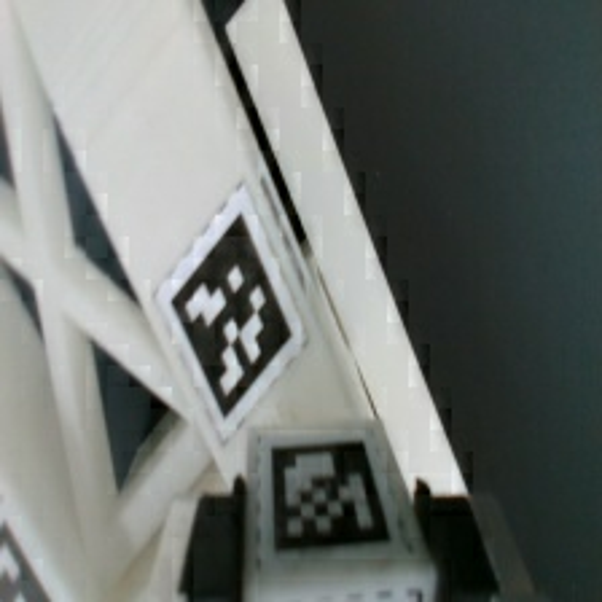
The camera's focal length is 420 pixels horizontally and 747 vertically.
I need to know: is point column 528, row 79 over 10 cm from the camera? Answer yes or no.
Yes

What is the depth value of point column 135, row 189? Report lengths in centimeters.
Approx. 9.0 cm

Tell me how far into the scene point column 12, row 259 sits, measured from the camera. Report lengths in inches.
Approx. 3.9 in

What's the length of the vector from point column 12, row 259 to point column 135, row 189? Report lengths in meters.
Approx. 0.035 m

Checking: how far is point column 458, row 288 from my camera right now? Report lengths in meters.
Approx. 0.203 m

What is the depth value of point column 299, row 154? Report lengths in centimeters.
Approx. 16.1 cm

